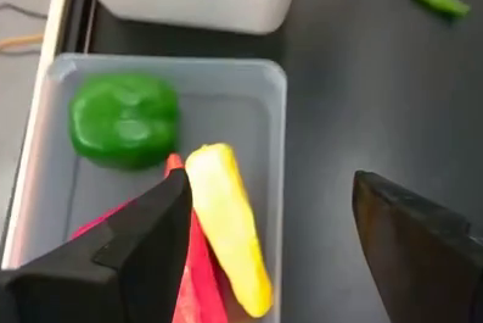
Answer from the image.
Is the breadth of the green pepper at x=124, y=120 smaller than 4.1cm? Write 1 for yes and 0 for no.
0
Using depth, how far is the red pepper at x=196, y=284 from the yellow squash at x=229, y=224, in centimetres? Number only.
4.5
